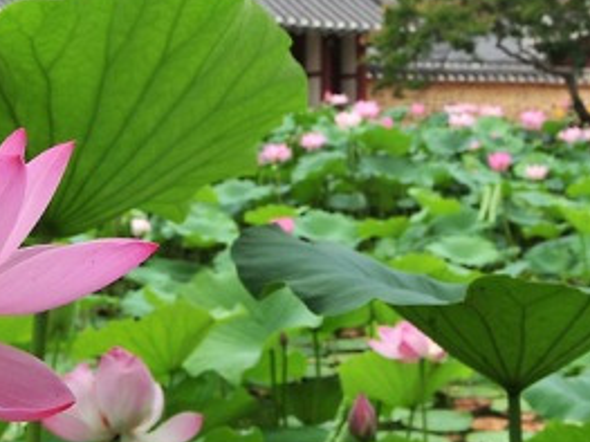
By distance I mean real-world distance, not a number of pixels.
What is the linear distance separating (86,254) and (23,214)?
4 centimetres

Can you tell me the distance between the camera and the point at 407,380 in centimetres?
130

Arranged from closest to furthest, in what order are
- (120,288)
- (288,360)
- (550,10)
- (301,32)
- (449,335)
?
1. (449,335)
2. (288,360)
3. (120,288)
4. (550,10)
5. (301,32)

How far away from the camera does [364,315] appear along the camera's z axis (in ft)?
5.98

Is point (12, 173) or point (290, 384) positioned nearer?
point (12, 173)

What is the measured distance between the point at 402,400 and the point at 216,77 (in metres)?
0.65

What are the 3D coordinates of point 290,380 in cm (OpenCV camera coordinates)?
(-1, 25, 182)

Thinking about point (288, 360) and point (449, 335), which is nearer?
point (449, 335)

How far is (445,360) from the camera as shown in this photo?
49.5 inches

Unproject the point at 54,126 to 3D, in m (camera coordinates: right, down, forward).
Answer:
(-0.16, -0.06, 0.76)

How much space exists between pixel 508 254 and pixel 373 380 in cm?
184

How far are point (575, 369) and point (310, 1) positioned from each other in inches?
535

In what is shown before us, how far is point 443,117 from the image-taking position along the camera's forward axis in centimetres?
726

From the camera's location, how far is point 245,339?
134 cm

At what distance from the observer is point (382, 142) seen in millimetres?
4719

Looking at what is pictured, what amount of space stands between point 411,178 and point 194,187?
3.41 meters

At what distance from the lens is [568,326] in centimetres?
66

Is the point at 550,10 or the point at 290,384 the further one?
the point at 550,10

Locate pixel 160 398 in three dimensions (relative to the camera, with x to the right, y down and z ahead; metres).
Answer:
(-0.10, 0.13, 0.83)

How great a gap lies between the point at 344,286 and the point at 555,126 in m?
6.28

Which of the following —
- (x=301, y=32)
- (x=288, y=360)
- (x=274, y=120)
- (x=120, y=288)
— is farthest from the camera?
(x=301, y=32)

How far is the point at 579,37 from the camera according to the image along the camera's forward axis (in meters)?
10.2

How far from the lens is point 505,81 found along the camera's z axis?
15.9m
